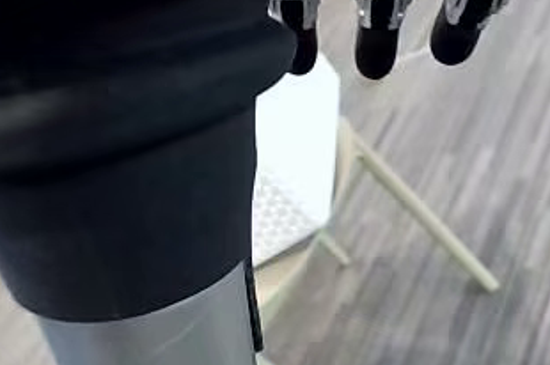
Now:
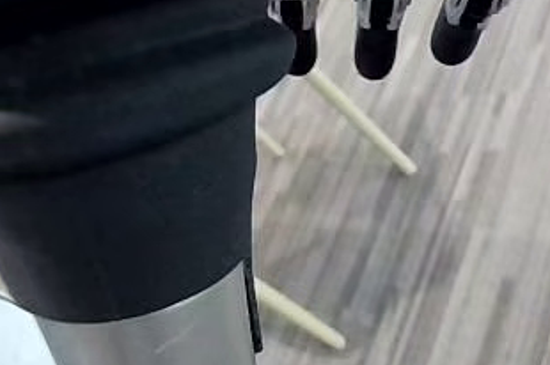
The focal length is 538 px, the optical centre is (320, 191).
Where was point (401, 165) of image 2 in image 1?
[482, 280]
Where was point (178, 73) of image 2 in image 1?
on the gripper
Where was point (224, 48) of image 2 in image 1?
on the gripper
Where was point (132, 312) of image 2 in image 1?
on the gripper
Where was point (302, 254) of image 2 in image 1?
out of view
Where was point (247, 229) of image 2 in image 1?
on the gripper
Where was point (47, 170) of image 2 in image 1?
on the gripper
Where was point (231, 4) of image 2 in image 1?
on the gripper
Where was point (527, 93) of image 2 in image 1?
out of view
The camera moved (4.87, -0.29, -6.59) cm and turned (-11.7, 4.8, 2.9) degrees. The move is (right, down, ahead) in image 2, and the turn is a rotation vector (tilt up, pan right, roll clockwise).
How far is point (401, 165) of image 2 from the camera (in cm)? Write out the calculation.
Match in image 1: (482, 280)
Lens distortion: small
Without the rotation = (482, 280) rotated by (11.7, -4.8, -2.9) degrees = (434, 162)
Disparity in x = 434 − 401 = 33 px
Pixels from centre = 434 − 320 = 114 px
Depth = (focal length × move right − pixels from centre × move ahead) / disparity = (538 × 4.87 − 114 × (-6.59)) / 33 = (2620.06 − (-751.26)) / 33 = 3371.32 / 33 = 102.2 cm
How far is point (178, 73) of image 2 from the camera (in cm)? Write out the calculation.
Match in image 1: it moves with the camera, so can't triangulate
Depth ≈ 5.9 cm
